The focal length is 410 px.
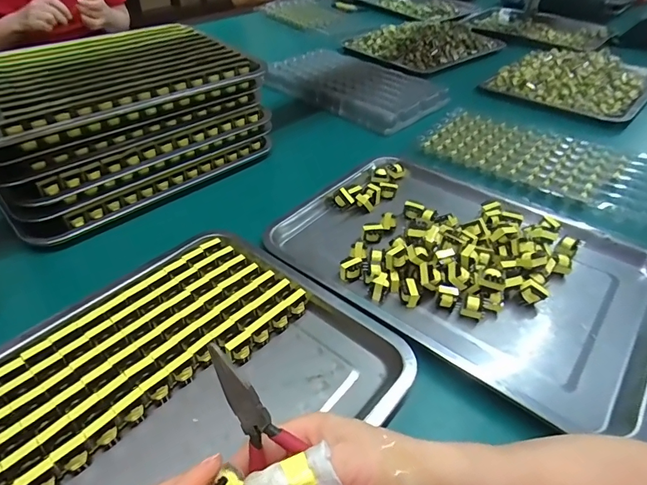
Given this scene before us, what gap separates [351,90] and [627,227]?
49.3 cm

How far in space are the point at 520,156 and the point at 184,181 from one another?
51.4 centimetres

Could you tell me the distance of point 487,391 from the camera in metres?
0.356

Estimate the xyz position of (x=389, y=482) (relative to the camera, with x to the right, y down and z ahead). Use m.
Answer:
(0.032, 0.122, 0.211)

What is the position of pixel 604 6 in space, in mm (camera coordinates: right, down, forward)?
(854, -724, 1348)

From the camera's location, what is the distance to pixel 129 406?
0.316 meters

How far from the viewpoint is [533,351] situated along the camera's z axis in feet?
1.324

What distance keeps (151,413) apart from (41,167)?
319 millimetres

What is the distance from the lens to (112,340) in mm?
357

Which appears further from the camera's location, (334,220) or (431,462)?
(334,220)

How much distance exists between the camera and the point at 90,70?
1.696ft

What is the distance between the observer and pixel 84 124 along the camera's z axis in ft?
1.481

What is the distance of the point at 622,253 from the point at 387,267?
281 millimetres

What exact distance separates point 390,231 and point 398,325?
16.6cm

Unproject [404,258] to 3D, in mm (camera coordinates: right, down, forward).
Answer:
(86, 18, 454)

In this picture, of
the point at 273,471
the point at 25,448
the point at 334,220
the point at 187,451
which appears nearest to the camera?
the point at 273,471

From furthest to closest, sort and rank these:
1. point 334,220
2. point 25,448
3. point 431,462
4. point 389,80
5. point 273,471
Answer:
point 389,80, point 334,220, point 25,448, point 431,462, point 273,471

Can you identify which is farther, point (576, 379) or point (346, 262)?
point (346, 262)

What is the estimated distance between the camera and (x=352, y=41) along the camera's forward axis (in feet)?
3.501

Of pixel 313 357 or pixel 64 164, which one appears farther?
pixel 64 164

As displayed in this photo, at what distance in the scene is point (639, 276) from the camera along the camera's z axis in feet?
1.621

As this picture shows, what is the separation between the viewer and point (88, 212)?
0.498 meters

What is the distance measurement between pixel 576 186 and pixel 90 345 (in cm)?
64.1
